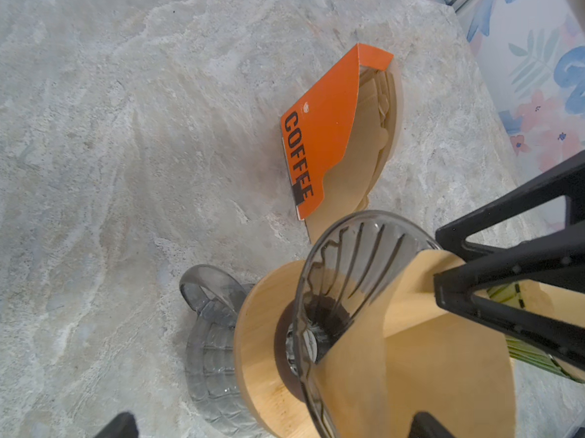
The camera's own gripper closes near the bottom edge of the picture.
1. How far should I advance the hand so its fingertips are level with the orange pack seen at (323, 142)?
About 25.5 centimeters.
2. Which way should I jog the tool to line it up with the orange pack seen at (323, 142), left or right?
Right.
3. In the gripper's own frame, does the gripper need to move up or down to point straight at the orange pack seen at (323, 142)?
Up.
